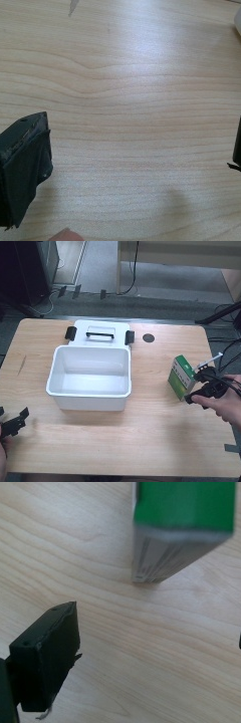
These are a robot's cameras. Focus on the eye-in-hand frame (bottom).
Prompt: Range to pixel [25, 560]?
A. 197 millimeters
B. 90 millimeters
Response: A

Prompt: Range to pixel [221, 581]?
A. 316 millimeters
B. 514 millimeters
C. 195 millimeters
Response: C

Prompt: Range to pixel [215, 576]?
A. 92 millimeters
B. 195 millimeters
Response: B

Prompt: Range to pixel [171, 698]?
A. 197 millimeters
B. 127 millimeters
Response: A

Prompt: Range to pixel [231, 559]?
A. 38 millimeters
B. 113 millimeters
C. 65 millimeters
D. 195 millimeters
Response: D

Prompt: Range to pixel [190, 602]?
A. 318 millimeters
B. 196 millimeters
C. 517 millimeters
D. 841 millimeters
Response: B

